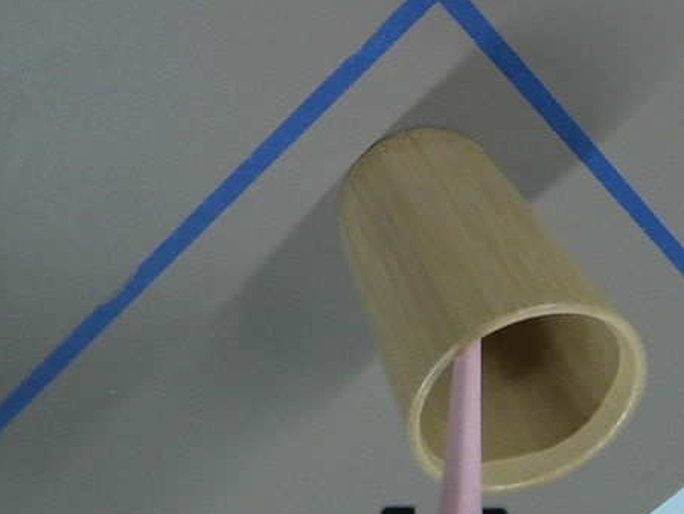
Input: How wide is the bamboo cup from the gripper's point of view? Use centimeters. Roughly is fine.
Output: From the image, the width of the bamboo cup is estimated at 7 cm.
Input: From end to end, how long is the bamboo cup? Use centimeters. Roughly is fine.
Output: The real-world length of the bamboo cup comes to approximately 14 cm.
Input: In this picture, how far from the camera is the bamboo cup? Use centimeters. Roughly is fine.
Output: The distance between the lens and the bamboo cup is 23 cm.
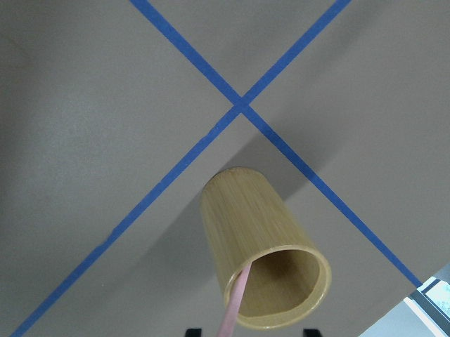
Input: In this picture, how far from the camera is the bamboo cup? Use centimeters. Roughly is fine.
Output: The distance between the lens and the bamboo cup is 24 cm.
